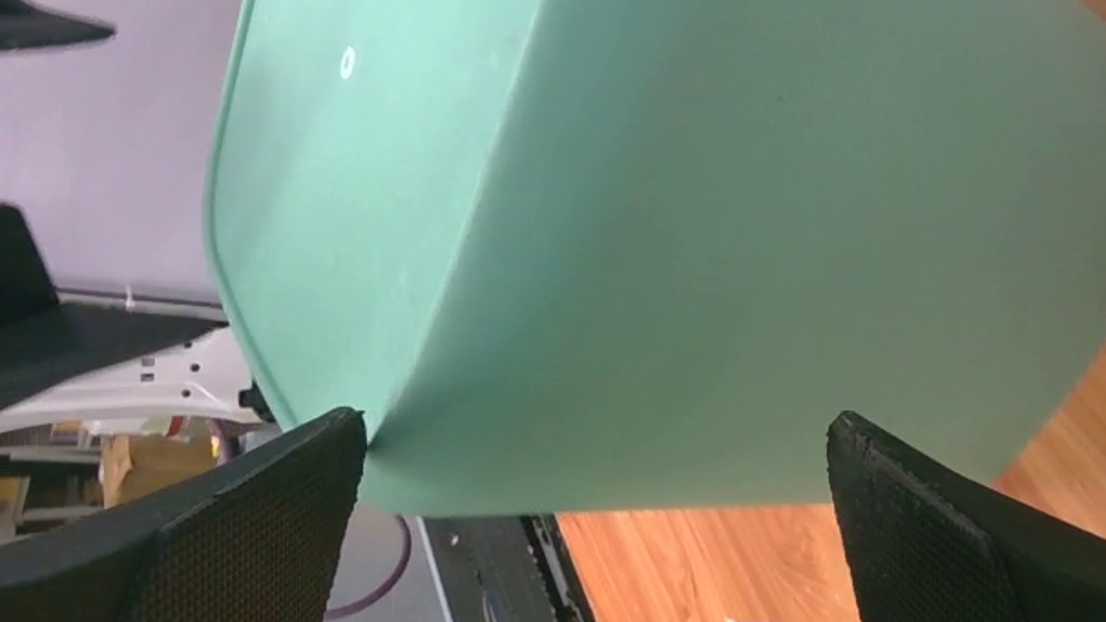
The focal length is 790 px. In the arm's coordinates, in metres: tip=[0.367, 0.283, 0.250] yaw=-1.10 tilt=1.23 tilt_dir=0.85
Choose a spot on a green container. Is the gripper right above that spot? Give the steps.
Green container: pixel (699, 168)
Where the gripper would land: (1042, 456)
Gap right in the picture: about 0.021 m (as if seen from straight overhead; perspective puts the point's pixel left of the landing spot)
Gap up in the picture: about 0.048 m
Picture right, in the arm's axes = (cos(yaw), sin(yaw)) = (cos(-1.10), sin(-1.10)) = (0.454, -0.891)
Picture up, in the arm's axes = (-sin(yaw), cos(yaw)) = (0.891, 0.454)
Move = gap right * picture right + gap up * picture up = 0.021 * (0.454, -0.891) + 0.048 * (0.891, 0.454) = (0.052, 0.003) m
Target = tip + move = (0.367, 0.283) + (0.052, 0.003) = (0.419, 0.286) m
Distance to move = sqrt(0.052^2 + 0.003^2) = 0.052 m
Lined up (within 0.02 m)? 0.052 >= 0.02, so no
